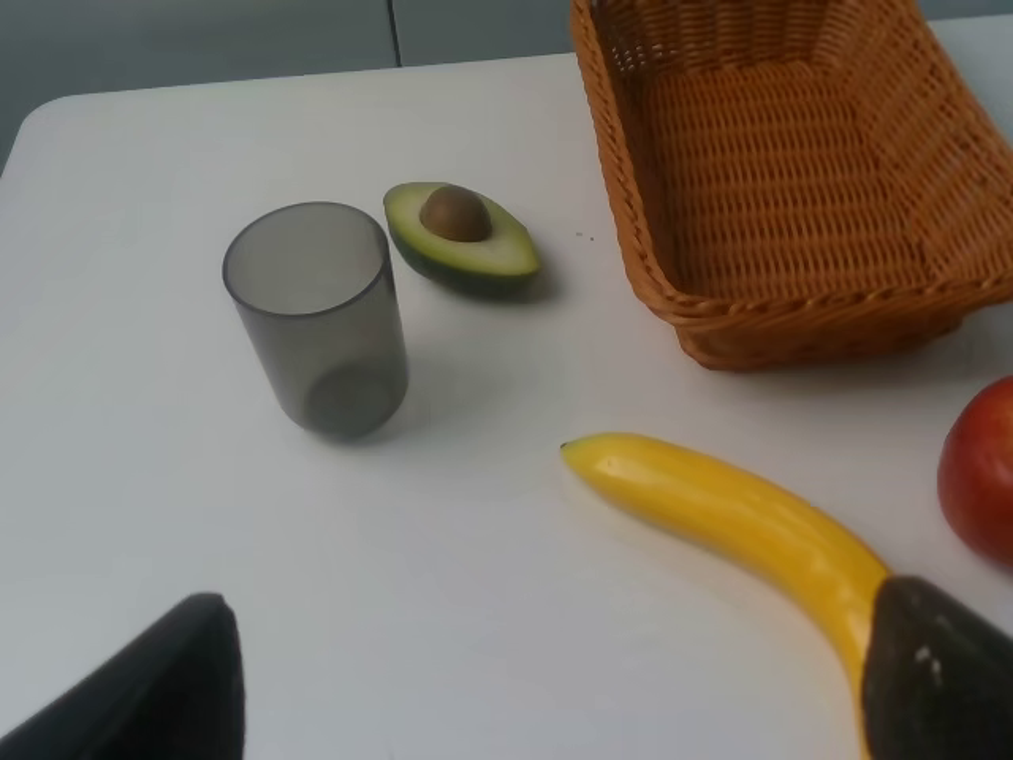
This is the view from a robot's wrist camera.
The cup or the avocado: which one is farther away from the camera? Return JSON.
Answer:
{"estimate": "avocado"}
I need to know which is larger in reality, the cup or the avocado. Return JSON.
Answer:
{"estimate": "cup"}
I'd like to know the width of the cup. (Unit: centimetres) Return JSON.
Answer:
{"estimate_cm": 6.4}
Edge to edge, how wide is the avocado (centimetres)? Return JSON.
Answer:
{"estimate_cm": 5.1}
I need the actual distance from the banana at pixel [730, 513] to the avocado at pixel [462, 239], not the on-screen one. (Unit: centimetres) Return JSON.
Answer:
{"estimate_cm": 19.9}
